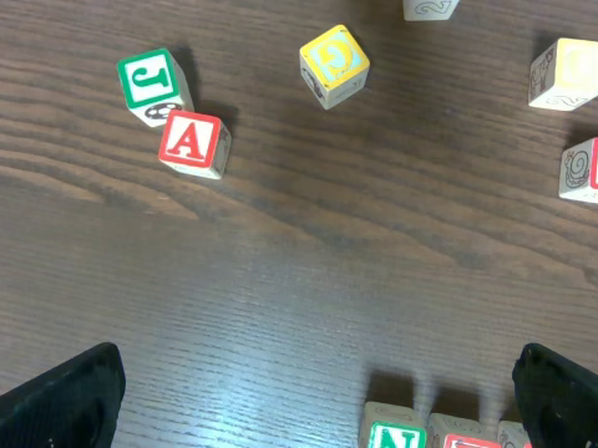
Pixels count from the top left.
* **gripper move to the green-R wooden cube at pixel (151, 72) (L/R, U/D, F/B):** 92 mm to the left, 50 mm up, 170 mm forward
* **gripper-frame in-plane gripper move to the red-bordered cube at pixel (194, 144):** 66 mm to the left, 14 mm up
